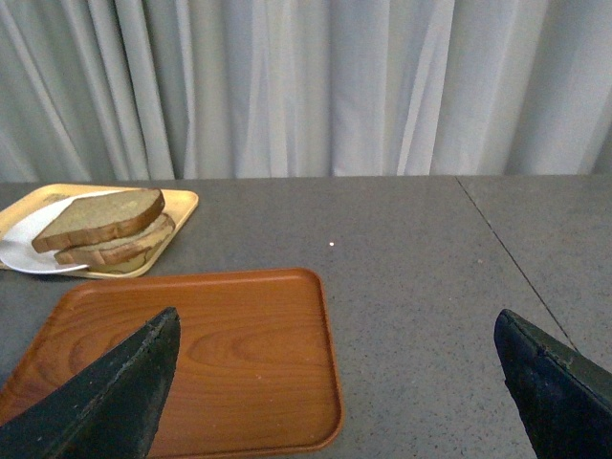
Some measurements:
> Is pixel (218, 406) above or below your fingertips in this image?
Below.
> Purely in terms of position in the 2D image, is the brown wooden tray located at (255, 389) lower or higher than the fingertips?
Lower.
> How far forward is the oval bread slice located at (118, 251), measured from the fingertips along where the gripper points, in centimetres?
31.1cm.
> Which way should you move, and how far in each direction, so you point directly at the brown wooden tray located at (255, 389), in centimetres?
Left 5.4cm, then down 22.6cm.
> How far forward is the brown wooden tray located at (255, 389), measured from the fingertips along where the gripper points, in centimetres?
15.2cm.
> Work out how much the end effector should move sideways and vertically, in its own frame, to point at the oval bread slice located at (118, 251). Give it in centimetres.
Left 23.7cm, then down 17.8cm.
